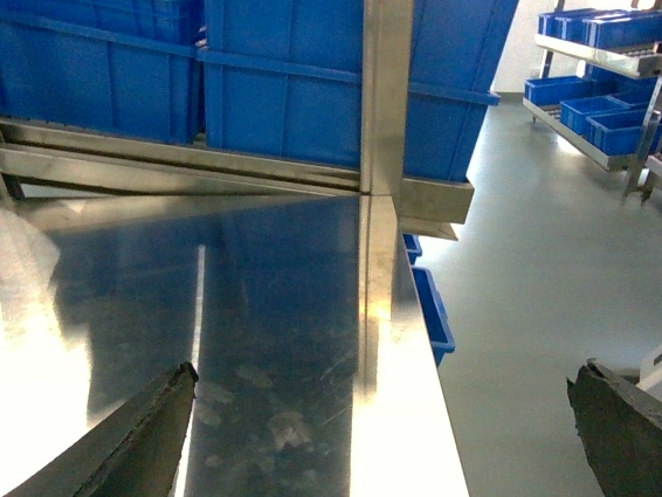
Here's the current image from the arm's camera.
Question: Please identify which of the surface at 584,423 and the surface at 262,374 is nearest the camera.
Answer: The surface at 584,423

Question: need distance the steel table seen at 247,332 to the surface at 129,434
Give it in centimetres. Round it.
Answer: 37 cm

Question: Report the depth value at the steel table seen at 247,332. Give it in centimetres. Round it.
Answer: 44 cm

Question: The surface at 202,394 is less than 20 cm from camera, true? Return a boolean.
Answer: False

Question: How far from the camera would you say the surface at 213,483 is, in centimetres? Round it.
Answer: 30 cm

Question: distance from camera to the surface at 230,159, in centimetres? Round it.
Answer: 77 cm

